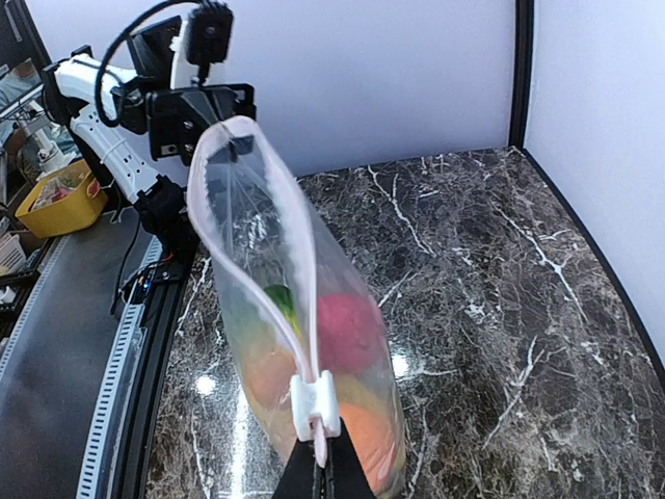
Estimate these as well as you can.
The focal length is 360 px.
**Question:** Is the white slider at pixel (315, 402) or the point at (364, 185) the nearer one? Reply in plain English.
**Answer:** The white slider at pixel (315, 402) is closest.

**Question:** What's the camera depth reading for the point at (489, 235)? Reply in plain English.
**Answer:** I'd say 54.7 cm.

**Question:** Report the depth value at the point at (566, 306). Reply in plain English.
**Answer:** Close to 42.5 cm.

